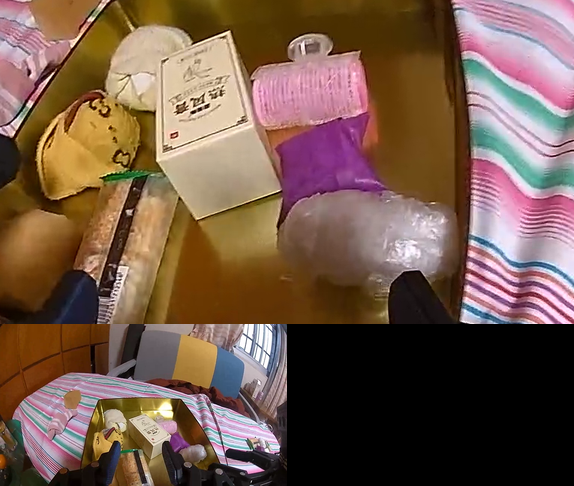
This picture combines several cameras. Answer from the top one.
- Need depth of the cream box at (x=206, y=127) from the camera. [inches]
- 8.9 inches.
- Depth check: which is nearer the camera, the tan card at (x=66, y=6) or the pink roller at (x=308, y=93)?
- The pink roller is nearer.
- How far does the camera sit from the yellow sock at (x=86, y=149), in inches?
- It's roughly 11.1 inches from the lens.
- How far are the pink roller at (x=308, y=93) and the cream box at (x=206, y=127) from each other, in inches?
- Best guess: 2.6 inches.
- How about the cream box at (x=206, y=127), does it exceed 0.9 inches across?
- Yes.
